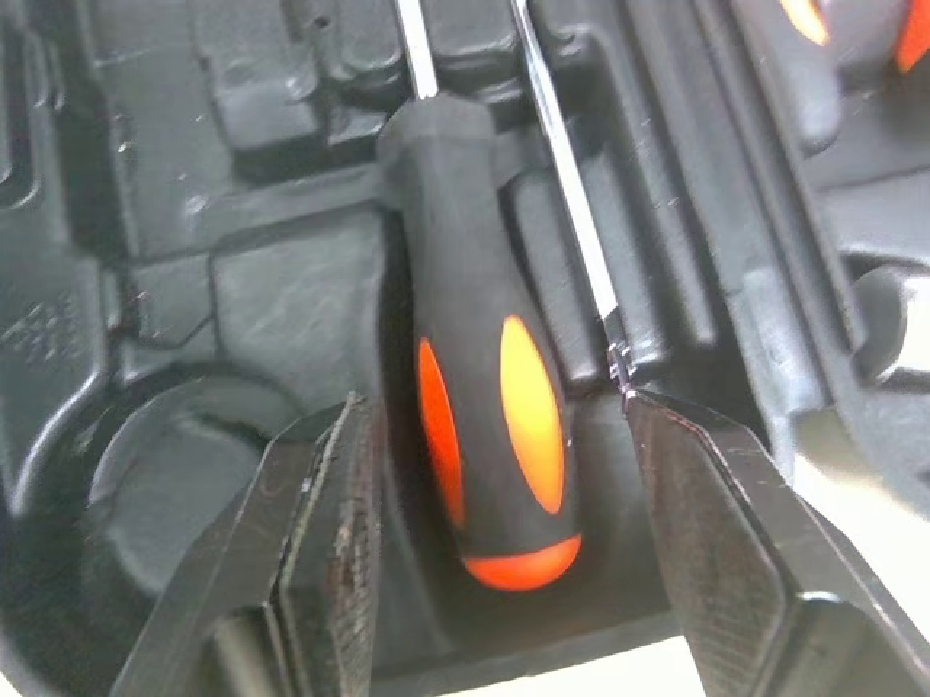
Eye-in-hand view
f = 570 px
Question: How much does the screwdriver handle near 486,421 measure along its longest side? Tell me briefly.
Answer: around 91 mm

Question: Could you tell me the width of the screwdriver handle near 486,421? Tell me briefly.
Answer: About 25 mm.

